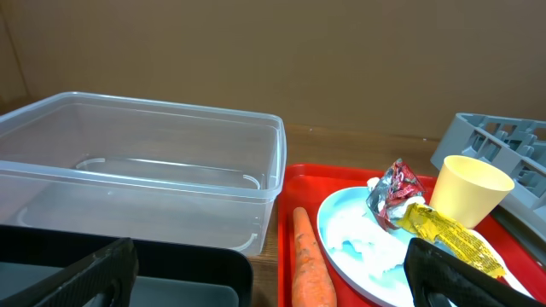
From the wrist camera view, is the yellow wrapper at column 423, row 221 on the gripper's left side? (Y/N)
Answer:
N
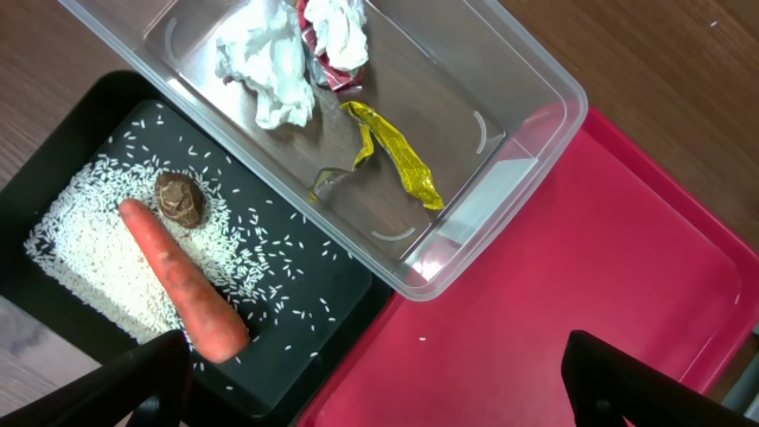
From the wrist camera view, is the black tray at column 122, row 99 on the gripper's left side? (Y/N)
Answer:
Y
